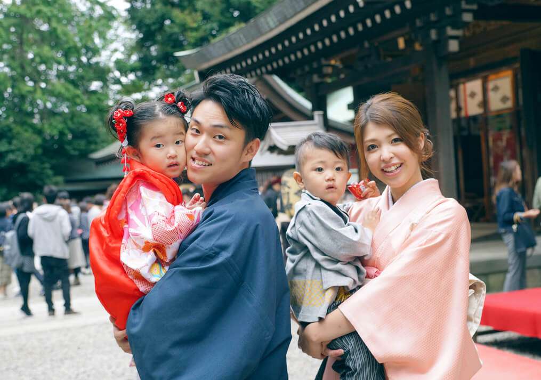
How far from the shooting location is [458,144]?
434 inches

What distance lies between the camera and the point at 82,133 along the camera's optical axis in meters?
22.8

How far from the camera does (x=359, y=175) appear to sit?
2.32 metres

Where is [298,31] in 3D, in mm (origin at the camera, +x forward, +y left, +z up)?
(7480, -387, 2169)

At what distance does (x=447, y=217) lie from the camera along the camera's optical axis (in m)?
1.77

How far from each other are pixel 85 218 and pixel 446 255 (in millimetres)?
9855

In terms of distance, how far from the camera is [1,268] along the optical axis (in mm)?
9078

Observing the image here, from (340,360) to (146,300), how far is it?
0.70 meters

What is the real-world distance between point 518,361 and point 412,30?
14.7ft

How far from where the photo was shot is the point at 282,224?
752 cm

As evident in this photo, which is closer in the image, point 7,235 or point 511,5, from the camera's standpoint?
point 511,5

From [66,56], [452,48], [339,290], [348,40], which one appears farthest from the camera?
[66,56]

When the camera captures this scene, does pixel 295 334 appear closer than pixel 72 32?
Yes

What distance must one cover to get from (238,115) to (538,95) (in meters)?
7.64

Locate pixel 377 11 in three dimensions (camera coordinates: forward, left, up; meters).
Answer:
(6.37, -1.24, 2.08)

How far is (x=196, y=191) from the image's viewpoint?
32.2 ft

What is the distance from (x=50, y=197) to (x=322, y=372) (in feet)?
20.1

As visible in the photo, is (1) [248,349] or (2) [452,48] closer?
(1) [248,349]

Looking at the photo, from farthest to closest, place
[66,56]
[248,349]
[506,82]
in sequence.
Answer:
[66,56], [506,82], [248,349]

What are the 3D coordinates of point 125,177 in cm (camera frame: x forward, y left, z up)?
(193, 51, 5)

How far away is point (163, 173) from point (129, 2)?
2371 cm

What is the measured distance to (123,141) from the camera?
2.01 metres

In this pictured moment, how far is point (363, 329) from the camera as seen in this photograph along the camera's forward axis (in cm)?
171
